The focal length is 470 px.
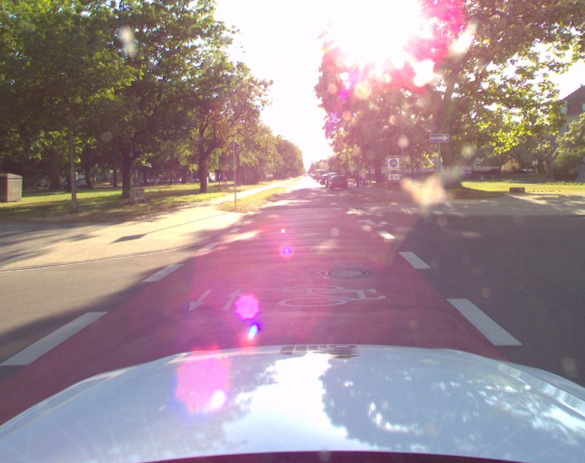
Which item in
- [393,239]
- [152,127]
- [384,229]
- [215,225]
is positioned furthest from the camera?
[152,127]

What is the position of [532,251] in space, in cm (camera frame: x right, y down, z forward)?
(435, 34, 842)

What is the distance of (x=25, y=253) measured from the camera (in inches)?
412

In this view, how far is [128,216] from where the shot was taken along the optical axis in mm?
17546

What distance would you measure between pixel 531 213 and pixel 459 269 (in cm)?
996

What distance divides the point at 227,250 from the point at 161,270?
2.23 m

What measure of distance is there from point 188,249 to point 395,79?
23.6 meters

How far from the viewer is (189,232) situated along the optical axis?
537 inches

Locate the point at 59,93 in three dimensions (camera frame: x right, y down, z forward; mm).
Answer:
(-7894, -4647, 15774)

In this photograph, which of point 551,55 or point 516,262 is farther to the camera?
point 551,55

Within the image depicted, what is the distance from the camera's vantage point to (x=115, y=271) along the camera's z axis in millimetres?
8147

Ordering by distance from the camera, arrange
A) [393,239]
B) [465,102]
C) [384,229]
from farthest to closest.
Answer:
[465,102] → [384,229] → [393,239]

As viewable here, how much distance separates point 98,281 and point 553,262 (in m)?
7.13

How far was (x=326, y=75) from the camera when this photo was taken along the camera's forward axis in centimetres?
2415

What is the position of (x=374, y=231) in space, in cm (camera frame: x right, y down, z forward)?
(206, -3, 1174)

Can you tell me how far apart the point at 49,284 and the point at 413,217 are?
438 inches

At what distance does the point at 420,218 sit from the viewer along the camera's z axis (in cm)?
1474

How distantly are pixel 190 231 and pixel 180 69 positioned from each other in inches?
695

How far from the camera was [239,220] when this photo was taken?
17.2 metres

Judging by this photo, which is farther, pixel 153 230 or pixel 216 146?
pixel 216 146

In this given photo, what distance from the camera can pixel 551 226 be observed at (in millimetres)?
11449

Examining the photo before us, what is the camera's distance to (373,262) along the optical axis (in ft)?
25.5

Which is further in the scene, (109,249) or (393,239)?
(109,249)
